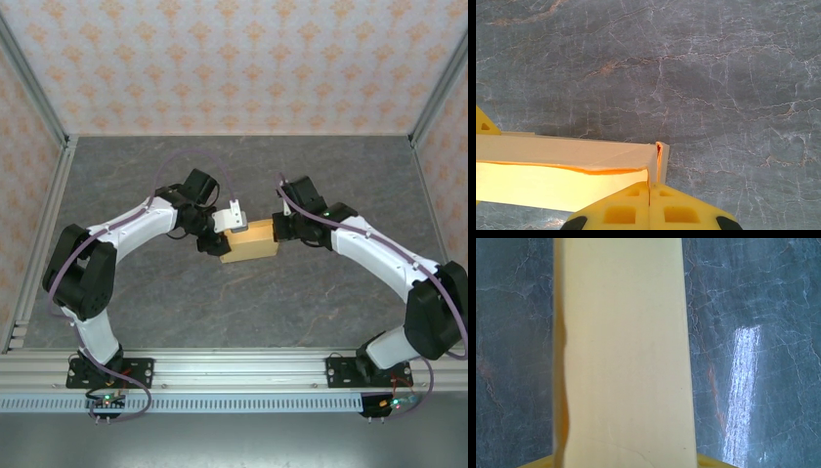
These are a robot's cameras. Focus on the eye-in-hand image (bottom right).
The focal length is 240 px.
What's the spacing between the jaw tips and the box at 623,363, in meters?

~0.046 m

